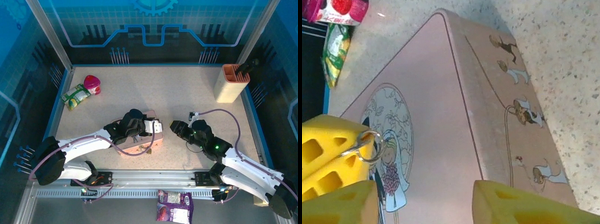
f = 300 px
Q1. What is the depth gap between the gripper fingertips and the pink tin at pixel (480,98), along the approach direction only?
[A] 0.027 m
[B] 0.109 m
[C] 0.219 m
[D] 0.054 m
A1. [B] 0.109 m

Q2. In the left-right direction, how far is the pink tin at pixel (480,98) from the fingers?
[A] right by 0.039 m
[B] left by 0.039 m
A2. [A] right by 0.039 m

